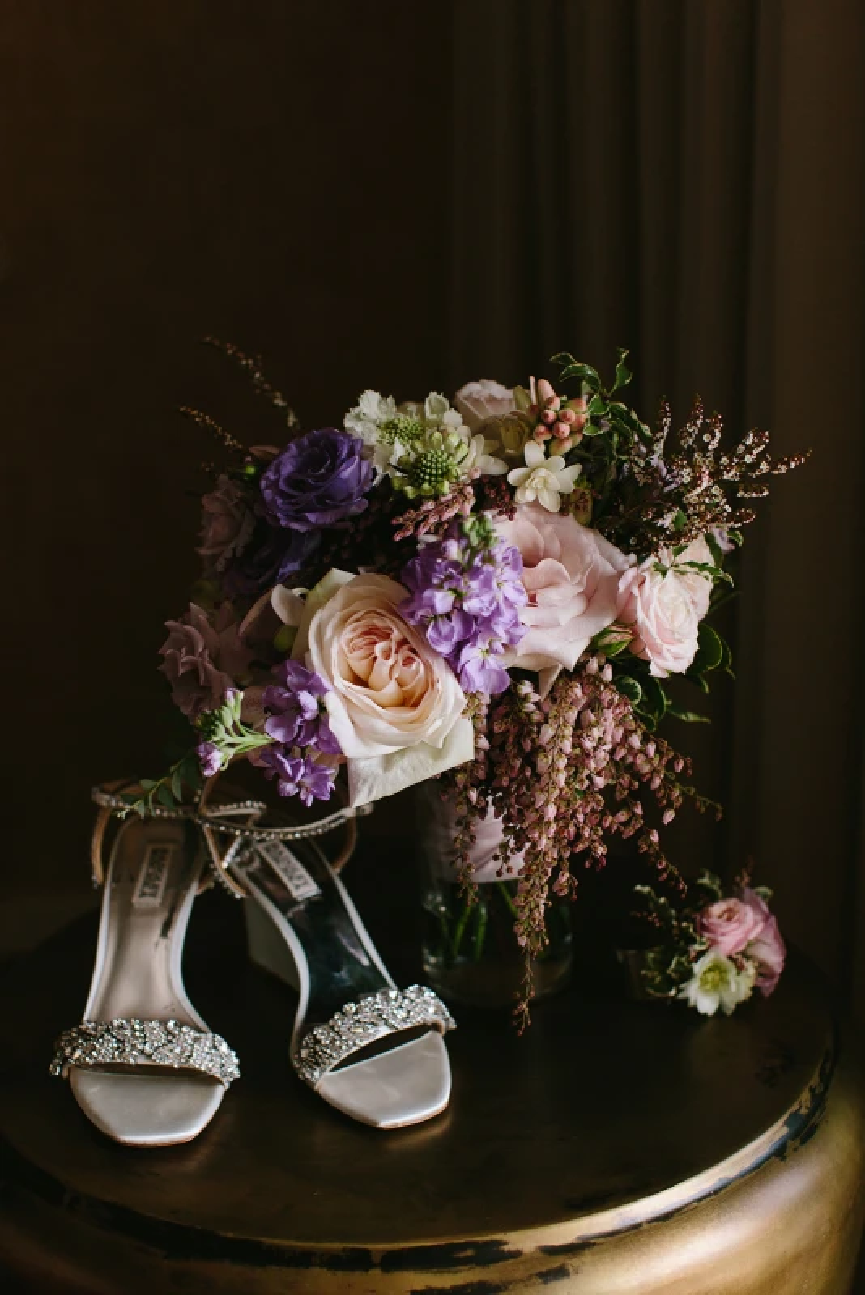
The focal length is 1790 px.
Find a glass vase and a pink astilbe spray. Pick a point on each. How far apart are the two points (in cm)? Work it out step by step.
Glass vase: at (480, 918), depth ~ 107.2 cm
Pink astilbe spray: at (566, 789), depth ~ 94.9 cm
Gap across the image ~ 9.7 cm
Depth gap = 107.2 - 94.9 = 12.3 cm
Total distance = sqrt(gap across the image**2 + depth gap**2) = sqrt(9.7**2 + 12.3**2) = 15.7 cm
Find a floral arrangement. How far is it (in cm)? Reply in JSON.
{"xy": [465, 611], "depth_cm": 90.8}
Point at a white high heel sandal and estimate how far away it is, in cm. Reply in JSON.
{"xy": [144, 993], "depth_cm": 105.8}
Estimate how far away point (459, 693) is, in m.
0.924
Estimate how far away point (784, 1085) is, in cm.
99.8
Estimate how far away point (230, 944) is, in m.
1.192
